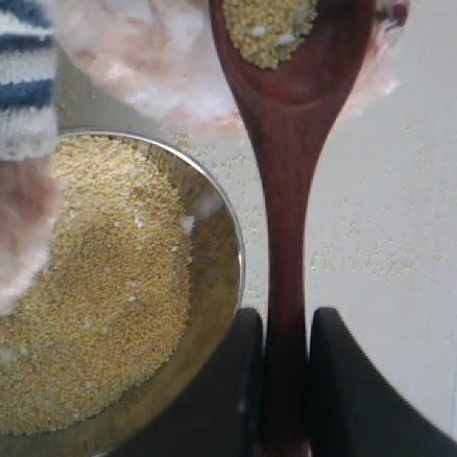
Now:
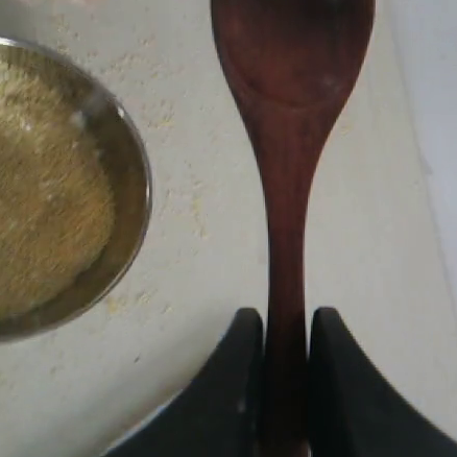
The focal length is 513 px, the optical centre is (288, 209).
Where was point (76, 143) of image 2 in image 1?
[176, 247]
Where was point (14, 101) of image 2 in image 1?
[138, 195]
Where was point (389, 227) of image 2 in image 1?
[414, 378]
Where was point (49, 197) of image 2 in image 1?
[131, 299]
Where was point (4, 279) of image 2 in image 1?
[58, 384]
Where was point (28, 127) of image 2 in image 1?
[140, 224]
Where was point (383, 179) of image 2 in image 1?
[423, 328]
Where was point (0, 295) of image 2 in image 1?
[48, 403]
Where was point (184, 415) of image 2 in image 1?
on the gripper
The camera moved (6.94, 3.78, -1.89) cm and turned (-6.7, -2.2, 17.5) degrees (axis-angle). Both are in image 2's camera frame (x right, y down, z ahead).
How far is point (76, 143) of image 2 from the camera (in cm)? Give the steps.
Match in image 1: (176, 247)
Lens distortion: small
With the camera's turn undone = (176, 247) rotated by (6.7, 2.2, -17.5) degrees = (204, 216)
Shift in x = 204 − 76 = 128 px
Pixels from centre = 204 − 288 = -84 px
Depth = (focal length × move right − pixels from centre × move ahead) ÷ shift = (513 × 6.94 − (-84) × (-1.89)) ÷ 128 = (3560.22 − 158.76) ÷ 128 = 3401.46 ÷ 128 = 26.6 cm
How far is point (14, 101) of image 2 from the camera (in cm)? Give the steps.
Match in image 1: (138, 195)
Lens distortion: small
With the camera's turn undone = (138, 195) rotated by (6.7, 2.2, -17.5) degrees = (152, 179)
Shift in x = 152 − 14 = 138 px
Pixels from centre = 152 − 288 = -136 px
Depth = (focal length × move right − pixels from centre × move ahead) ÷ shift = (513 × 6.94 − (-136) × (-1.89)) ÷ 138 = (3560.22 − 257.04) ÷ 138 = 3303.18 ÷ 138 = 23.9 cm
